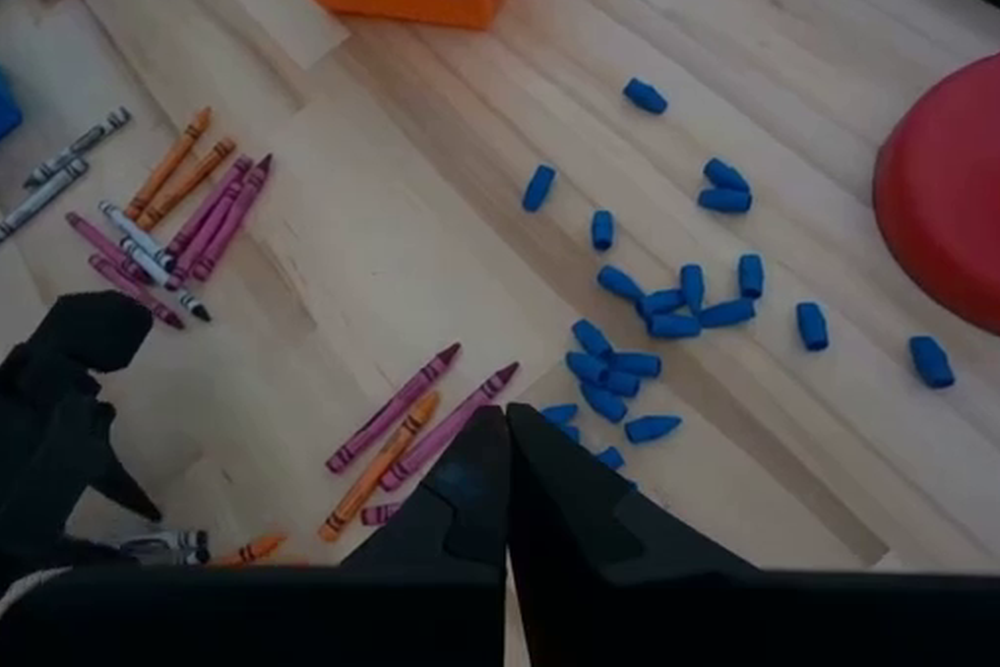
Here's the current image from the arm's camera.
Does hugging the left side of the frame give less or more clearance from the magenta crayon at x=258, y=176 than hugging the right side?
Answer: Less.
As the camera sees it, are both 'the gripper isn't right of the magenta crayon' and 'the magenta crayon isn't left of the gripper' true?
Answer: No.
